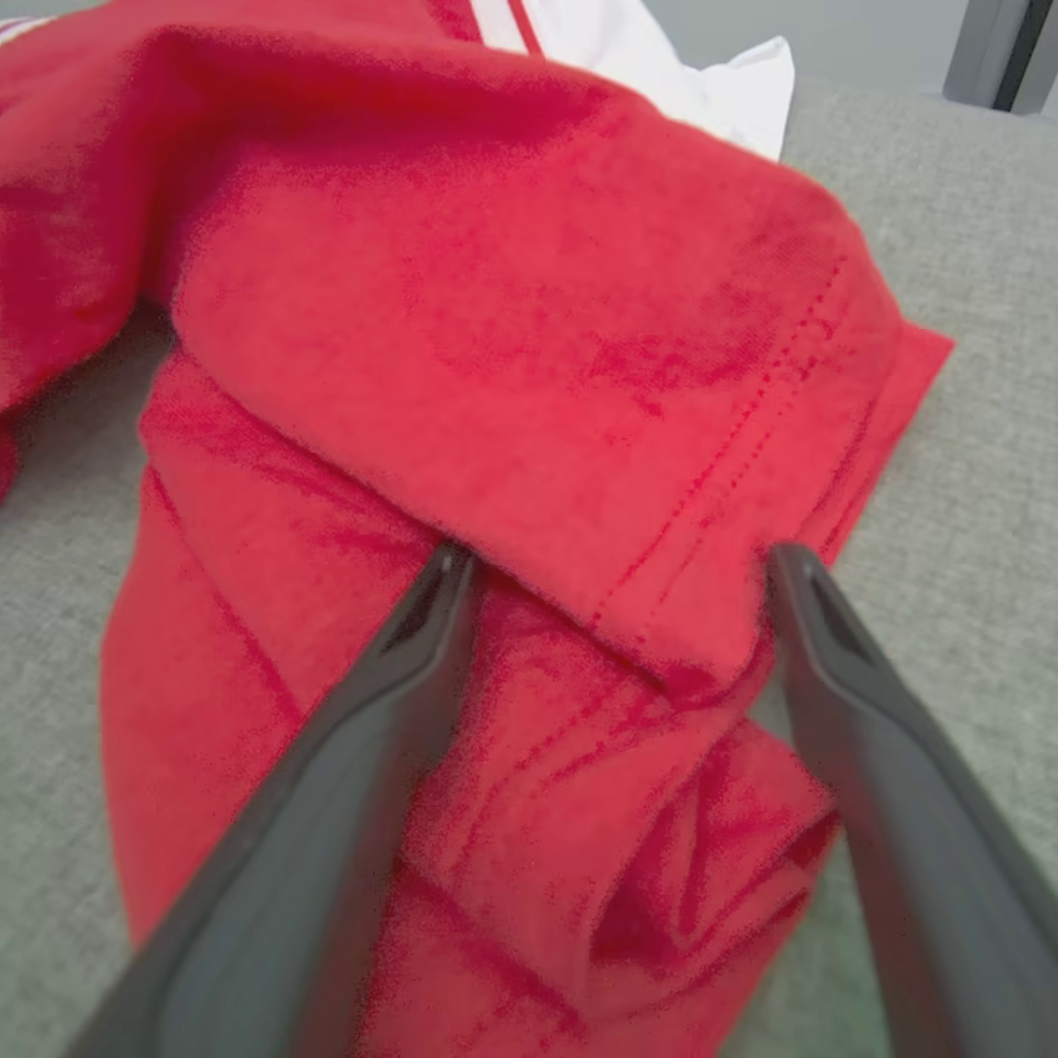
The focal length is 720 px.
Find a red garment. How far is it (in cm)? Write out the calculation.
Pixel: (554, 350)
Endpoints: (110, 805), (494, 54)
Size in pixels = √((494 - 110)² + (805 - 54)²) = 843 px
Physical size ≈ 12.7 cm
Depth = focal length × physical size / size in pixels = 720 × 12.7 / 843 = 10.8 cm
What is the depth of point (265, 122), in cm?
11.2
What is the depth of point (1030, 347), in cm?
13.9
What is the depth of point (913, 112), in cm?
21.3
